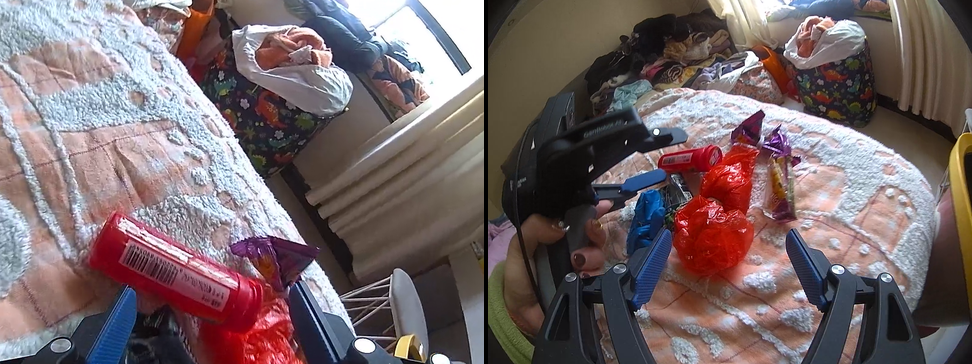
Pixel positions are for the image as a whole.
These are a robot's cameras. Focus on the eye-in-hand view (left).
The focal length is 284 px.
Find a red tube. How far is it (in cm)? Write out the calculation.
Position in the image: (175, 272)
Edge pixels: (164, 301), (191, 249)
Apparent size = sqrt((191 - 164)**2 + (301 - 249)**2) = 59 px
Real size ~ 2.9 cm
Depth = focal length * real size / apparent size = 284 * 2.9 / 59 = 14.0 cm
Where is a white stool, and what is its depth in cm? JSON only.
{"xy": [409, 311], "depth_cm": 69.0}
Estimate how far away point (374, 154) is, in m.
1.00
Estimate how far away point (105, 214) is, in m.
0.15
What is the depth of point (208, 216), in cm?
19.6
